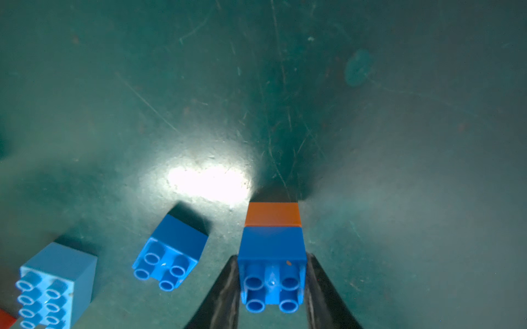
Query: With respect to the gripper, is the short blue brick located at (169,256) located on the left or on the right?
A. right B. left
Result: B.
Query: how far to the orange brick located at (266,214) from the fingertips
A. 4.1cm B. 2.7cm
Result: B.
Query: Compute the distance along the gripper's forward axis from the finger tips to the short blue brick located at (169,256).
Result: 1.5cm.
